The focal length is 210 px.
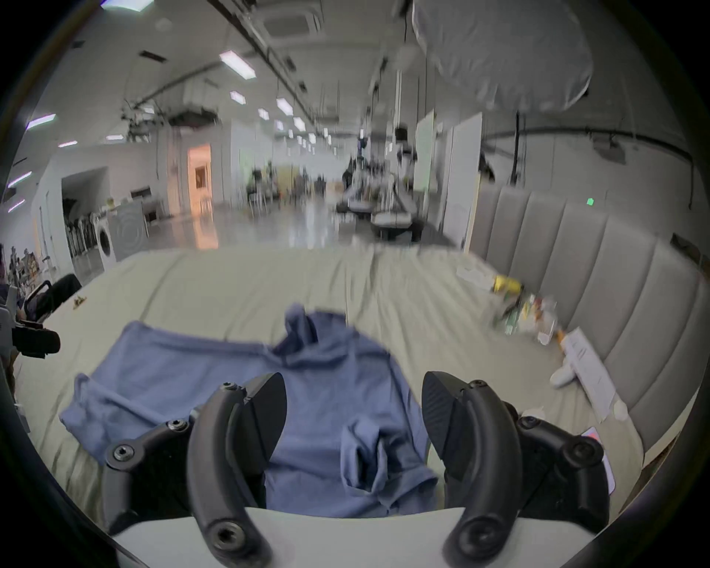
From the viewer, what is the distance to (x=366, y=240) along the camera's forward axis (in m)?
2.73

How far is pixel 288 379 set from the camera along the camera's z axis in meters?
0.30

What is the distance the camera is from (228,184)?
5.38 m

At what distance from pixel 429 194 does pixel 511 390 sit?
408.4 centimetres

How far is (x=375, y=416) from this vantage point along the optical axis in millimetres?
250

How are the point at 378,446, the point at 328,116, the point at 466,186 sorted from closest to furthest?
1. the point at 378,446
2. the point at 466,186
3. the point at 328,116

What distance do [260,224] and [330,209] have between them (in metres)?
1.86

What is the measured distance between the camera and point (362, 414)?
254 mm

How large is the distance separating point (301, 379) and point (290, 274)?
0.40 meters

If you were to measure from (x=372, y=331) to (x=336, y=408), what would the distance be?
7.36 inches

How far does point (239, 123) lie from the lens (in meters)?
4.79

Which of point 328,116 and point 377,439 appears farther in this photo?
point 328,116

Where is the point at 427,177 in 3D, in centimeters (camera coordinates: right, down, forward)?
(119.7, -177.4, 307.6)

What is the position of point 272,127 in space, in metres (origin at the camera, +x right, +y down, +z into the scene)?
(-2.691, -5.114, 5.246)

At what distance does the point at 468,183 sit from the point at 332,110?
594.2 cm

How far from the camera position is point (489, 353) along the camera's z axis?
0.35 m

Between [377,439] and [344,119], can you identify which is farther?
[344,119]

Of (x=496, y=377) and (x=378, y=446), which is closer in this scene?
(x=378, y=446)

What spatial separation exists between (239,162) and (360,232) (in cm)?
533.1

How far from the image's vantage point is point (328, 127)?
18.606 ft

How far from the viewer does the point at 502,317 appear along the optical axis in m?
0.46

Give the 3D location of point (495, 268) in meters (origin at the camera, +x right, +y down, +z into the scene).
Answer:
(0.565, -0.064, 0.726)

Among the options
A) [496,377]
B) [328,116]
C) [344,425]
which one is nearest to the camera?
[344,425]
